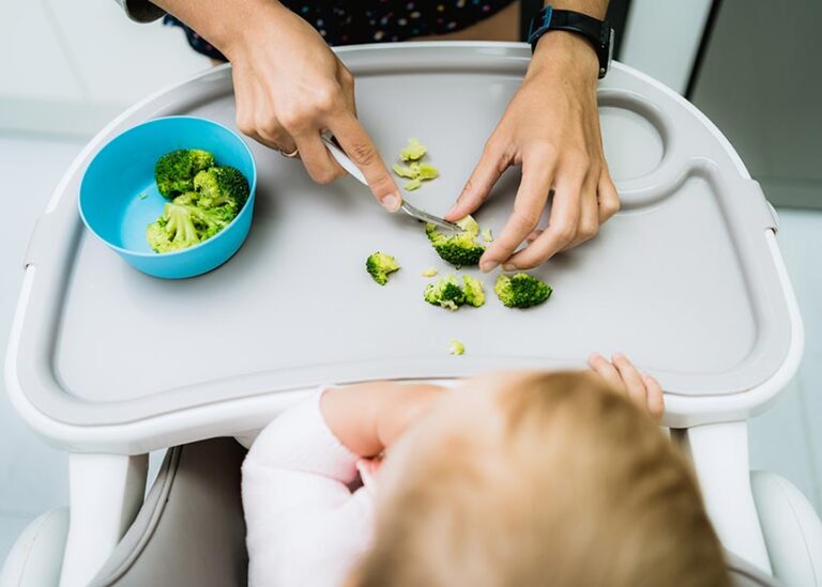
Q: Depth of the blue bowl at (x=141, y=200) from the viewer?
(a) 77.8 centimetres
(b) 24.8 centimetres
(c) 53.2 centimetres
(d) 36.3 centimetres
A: a
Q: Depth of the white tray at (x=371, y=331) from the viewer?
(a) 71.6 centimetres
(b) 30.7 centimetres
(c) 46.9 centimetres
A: a
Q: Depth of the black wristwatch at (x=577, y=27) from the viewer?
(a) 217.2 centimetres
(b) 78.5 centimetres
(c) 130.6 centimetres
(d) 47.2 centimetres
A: b
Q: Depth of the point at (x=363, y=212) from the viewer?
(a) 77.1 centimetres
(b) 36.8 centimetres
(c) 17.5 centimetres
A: a
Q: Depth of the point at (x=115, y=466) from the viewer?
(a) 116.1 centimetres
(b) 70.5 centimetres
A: b
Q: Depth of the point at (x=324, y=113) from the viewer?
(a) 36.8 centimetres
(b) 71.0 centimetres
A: b
